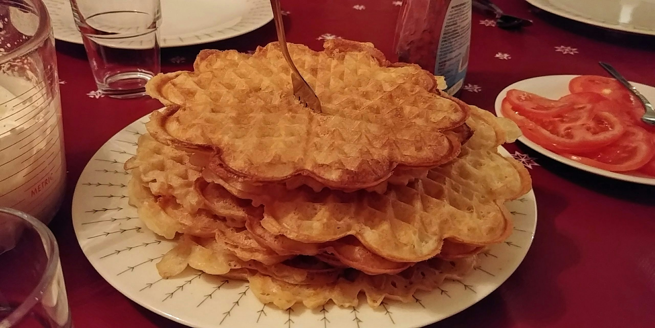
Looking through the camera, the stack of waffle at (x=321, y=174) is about 393 millimeters away.
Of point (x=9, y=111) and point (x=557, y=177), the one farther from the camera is point (x=557, y=177).
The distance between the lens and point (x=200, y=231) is 421 millimeters.
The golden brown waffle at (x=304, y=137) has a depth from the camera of 425 millimeters.
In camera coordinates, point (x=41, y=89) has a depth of 436 millimeters.
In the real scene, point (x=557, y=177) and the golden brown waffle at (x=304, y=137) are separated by 214 millimeters, point to point.
